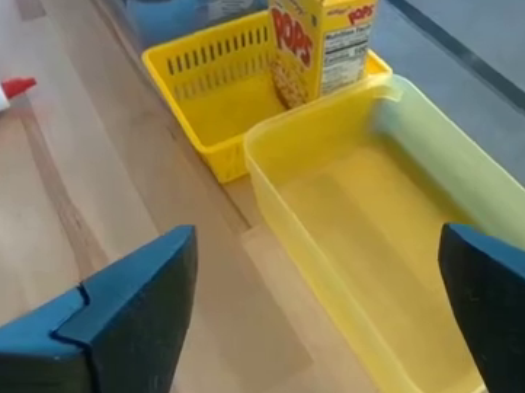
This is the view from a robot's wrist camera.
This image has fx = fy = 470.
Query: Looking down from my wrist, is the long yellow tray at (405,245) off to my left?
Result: No.
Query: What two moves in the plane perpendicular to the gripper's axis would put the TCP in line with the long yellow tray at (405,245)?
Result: Right: 2.8 in and down: 4.1 in.
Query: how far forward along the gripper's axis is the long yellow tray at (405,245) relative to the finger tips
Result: ~7.2 in.
